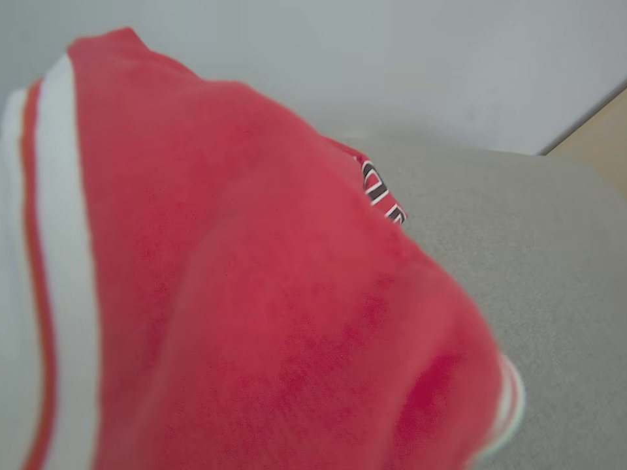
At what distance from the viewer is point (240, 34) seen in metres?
0.393

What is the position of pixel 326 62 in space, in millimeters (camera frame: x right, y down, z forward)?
(16, -237, 459)

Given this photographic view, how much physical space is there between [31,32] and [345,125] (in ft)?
1.356

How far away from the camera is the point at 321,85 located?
0.485 metres

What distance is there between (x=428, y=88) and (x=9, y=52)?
1.828 ft

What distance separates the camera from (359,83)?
0.504m

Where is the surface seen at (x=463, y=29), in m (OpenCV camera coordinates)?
(0.212, -0.291, 0.477)

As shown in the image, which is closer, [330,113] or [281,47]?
[281,47]

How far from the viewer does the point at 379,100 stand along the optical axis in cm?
53.8

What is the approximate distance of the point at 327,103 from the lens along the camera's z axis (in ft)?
1.683

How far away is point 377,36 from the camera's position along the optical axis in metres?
0.451

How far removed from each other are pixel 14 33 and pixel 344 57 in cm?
37.9

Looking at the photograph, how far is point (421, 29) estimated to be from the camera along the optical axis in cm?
46.1

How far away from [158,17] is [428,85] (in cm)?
40.0

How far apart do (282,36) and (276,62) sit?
3.3 centimetres

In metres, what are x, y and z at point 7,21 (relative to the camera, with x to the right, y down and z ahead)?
(-0.303, -0.213, 0.302)

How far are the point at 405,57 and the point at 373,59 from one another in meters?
0.051

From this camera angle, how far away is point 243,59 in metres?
0.418

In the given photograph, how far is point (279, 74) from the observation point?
1.480ft
